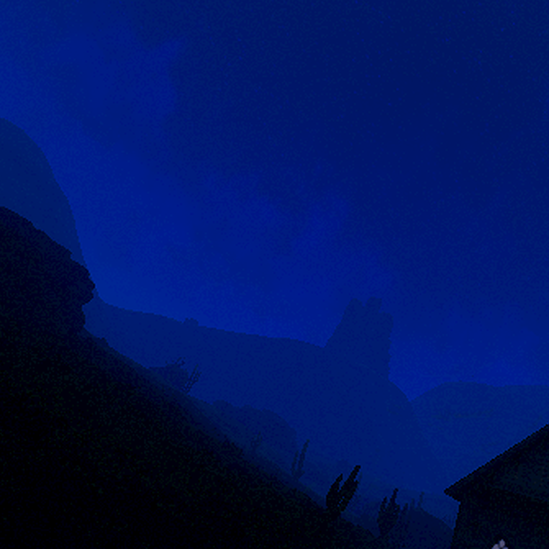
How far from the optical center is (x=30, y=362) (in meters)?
21.8

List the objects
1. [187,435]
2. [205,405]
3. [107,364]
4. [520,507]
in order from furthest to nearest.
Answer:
[205,405] > [107,364] > [187,435] > [520,507]

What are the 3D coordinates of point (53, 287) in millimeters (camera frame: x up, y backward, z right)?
(-953, -40457, -15440)

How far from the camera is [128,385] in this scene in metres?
28.8

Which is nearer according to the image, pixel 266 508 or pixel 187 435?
pixel 266 508

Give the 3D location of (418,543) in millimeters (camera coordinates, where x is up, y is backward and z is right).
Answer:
(-24928, -46715, 13521)

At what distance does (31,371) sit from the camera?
21.1m

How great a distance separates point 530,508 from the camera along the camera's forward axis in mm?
19784

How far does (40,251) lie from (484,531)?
33.4 metres

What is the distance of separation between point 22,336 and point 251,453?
1606 inches

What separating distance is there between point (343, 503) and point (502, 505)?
6660 mm

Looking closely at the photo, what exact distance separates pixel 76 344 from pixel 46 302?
378cm

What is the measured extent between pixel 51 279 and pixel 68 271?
4045 millimetres

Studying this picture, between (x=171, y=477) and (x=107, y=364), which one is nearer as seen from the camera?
(x=171, y=477)

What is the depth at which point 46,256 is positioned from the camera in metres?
42.9

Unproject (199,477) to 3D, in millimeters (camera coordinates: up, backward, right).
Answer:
(-7208, -19084, -2533)

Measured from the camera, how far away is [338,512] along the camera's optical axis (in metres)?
20.5

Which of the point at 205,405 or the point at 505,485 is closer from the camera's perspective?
the point at 505,485

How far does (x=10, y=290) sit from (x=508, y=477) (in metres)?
27.8

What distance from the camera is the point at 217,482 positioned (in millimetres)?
19524

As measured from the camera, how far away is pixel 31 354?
22.5 meters

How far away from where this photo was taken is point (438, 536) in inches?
1823

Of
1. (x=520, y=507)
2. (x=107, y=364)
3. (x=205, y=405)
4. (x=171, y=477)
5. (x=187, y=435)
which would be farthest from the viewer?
(x=205, y=405)
